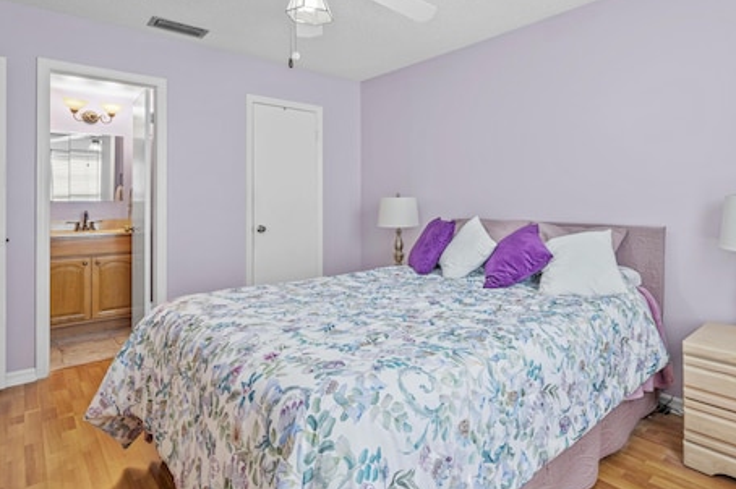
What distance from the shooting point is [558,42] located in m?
2.96

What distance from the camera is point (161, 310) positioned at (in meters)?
2.20

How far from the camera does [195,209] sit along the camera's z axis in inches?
157

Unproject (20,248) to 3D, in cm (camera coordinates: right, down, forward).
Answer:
(-227, 3, 337)

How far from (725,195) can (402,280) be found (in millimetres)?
1846

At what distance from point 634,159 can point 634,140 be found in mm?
116

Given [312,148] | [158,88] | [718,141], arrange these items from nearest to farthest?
[718,141], [158,88], [312,148]

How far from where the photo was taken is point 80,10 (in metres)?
3.30

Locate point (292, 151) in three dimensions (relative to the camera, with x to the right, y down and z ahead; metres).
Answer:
(-0.68, -0.87, 4.45)

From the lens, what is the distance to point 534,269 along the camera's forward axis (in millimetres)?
2537

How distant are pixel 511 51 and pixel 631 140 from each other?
117cm

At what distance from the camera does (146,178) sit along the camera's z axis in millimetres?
3903

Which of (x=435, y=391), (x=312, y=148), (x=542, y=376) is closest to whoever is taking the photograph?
(x=435, y=391)

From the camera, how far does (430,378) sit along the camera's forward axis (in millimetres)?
1272

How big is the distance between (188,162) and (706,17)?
12.0 feet

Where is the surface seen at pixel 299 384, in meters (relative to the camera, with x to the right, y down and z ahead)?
(-0.17, 0.36, 1.21)

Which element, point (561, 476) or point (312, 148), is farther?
point (312, 148)

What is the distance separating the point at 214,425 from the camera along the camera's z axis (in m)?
1.43

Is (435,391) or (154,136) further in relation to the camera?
(154,136)

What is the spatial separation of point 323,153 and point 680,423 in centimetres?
368

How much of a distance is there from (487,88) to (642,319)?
2117mm

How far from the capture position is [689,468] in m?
1.92

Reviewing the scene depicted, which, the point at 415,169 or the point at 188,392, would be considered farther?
the point at 415,169
